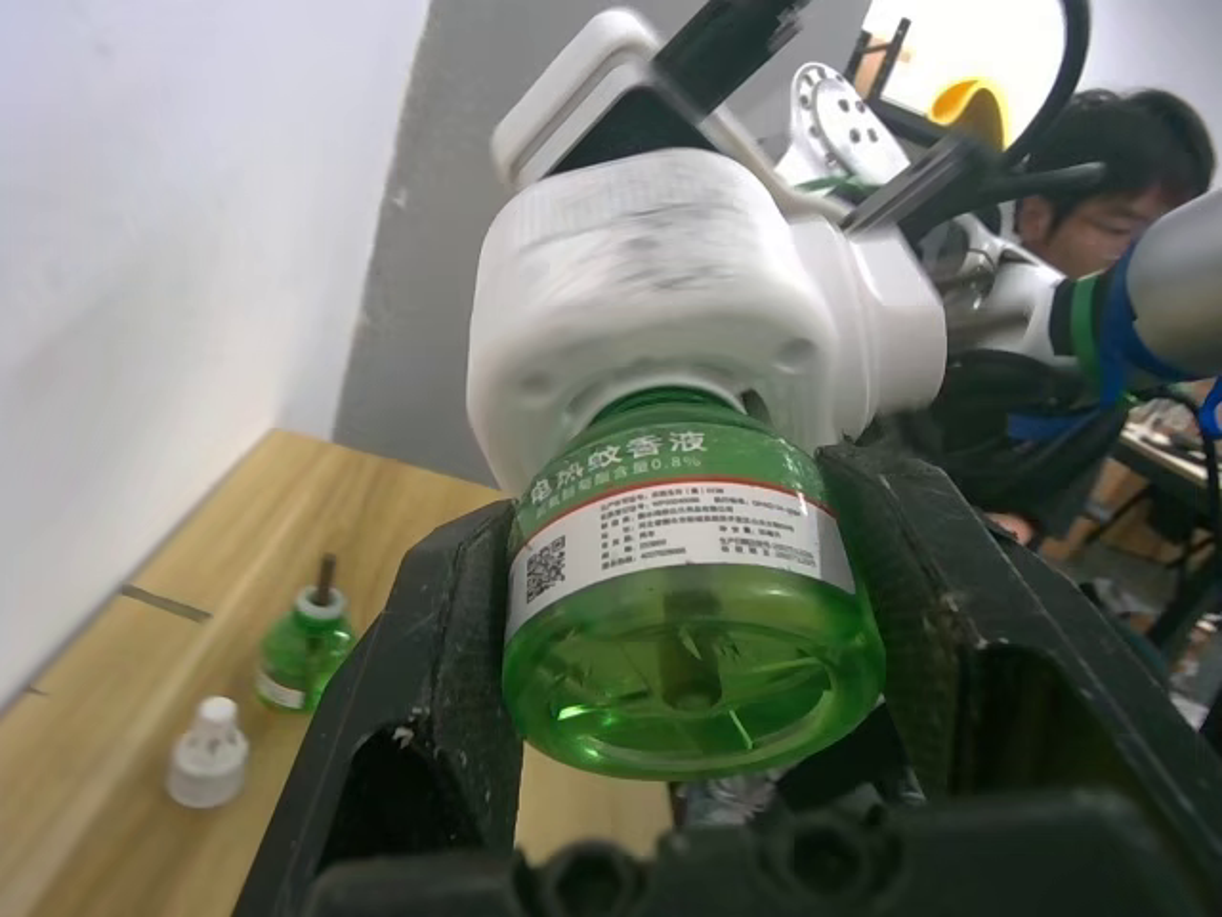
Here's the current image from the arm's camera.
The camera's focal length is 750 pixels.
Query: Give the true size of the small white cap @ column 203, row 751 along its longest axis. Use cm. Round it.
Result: approximately 4 cm
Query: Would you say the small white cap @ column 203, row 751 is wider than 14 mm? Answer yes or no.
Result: yes
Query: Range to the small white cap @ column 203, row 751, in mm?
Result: approximately 272 mm
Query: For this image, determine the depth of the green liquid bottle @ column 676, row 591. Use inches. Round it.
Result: approximately 3 in
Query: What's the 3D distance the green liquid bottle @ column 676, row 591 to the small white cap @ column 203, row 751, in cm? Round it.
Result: approximately 27 cm
